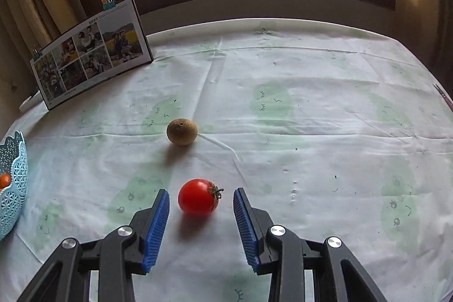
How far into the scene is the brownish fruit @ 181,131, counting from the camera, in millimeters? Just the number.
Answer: 171
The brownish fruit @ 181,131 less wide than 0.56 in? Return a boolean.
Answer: false
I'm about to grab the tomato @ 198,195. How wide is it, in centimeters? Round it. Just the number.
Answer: 3
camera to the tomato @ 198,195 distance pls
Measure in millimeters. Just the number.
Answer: 124
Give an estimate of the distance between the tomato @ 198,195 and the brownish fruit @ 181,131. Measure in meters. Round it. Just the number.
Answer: 0.07
